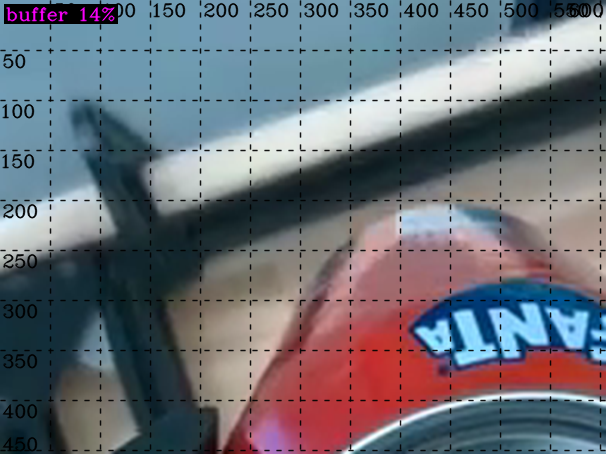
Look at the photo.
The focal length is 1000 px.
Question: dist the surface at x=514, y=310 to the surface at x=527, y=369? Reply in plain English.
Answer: Around 1 cm, point to point.

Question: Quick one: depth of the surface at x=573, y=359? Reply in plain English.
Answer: 9 cm.

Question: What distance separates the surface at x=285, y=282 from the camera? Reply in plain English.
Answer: 39 cm or so.

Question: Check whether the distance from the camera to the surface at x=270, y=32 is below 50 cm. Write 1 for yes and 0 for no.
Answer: 0

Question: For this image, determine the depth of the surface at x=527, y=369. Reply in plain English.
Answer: Maybe 9 cm.

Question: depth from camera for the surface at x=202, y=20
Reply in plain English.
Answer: I'd say 128 cm.

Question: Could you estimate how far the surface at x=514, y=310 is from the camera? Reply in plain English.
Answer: It's roughly 9 cm from the lens.

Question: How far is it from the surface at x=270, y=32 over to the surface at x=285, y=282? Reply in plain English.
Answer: Straight line: 91 cm.

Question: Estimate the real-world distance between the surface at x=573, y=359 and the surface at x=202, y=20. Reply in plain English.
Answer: Straight line: 123 cm.

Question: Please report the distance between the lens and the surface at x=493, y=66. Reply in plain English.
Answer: Roughly 38 cm.

